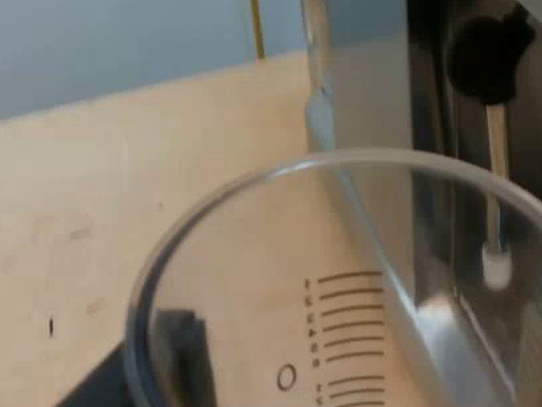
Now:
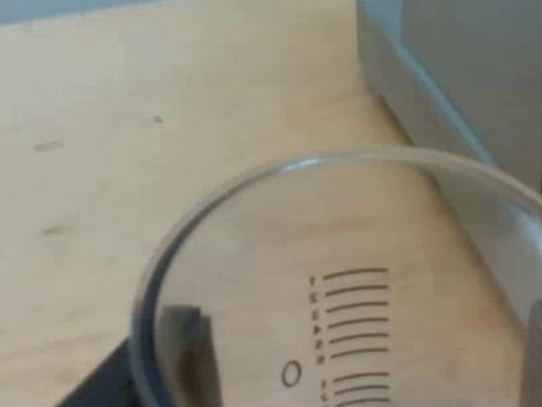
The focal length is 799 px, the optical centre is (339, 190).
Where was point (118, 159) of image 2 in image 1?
[133, 242]
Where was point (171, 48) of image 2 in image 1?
[164, 136]
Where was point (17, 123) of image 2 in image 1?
[53, 212]
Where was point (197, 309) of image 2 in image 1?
moved
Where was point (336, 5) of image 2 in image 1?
[293, 90]
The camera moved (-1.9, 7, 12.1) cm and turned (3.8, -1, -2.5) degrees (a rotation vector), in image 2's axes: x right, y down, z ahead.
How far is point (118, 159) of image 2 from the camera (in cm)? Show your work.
Same point in image 1: (133, 242)
Lens distortion: small
With the camera's turn undone = (133, 242) rotated by (-3.8, 1, 2.5) degrees = (143, 286)
Disparity in y = 286 − 159 = 127 px
Pixels from centre = 286 − 190 = 96 px
Depth = (focal length × move down − pixels from centre × move ahead) / disparity = (799 × 7 − 96 × 12.1) / 127 = (5593 − 1161.6) / 127 = 4431.4 / 127 = 34.9 cm
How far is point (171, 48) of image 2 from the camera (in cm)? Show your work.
Same point in image 1: (164, 136)
Lens distortion: small
With the camera's turn undone = (164, 136) rotated by (-3.8, 1, 2.5) degrees = (180, 182)
Disparity in y = 182 − 48 = 134 px
Pixels from centre = 182 − 190 = -8 px
Depth = (focal length × move down − pixels from centre × move ahead) / disparity = (799 × 7 − (-8) × 12.1) / 134 = (5593 − (-96.8)) / 134 = 5689.8 / 134 = 42.5 cm
